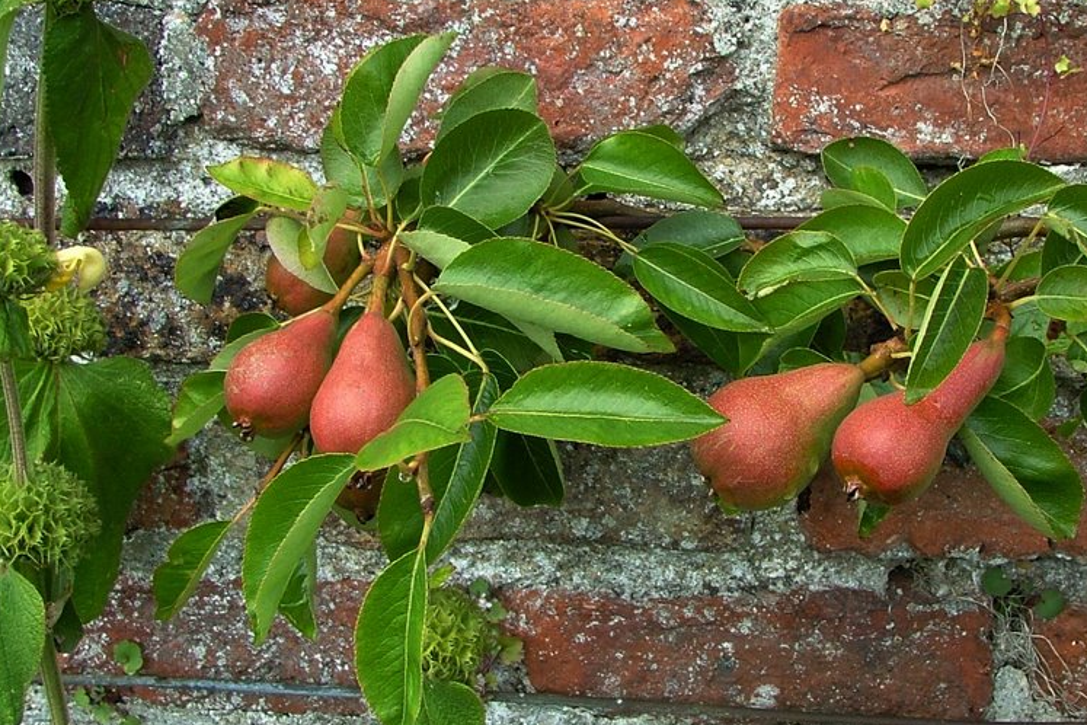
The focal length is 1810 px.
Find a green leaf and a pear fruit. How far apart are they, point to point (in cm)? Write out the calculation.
Green leaf: pixel (601, 405), depth ≈ 64.6 cm
Pear fruit: pixel (913, 431), depth ≈ 68.5 cm
Difference in the image plane ≈ 11.6 cm
Depth difference = 68.5 - 64.6 = 3.9 cm
Total distance = sqrt(difference in the image plane^2 + depth difference^2) = sqrt(11.6^2 + 3.9^2) = 12.2 cm
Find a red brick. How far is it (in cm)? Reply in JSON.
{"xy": [1028, 86], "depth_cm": 81.3}
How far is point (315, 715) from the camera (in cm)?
87.5
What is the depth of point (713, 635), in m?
0.85
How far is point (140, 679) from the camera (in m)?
0.87
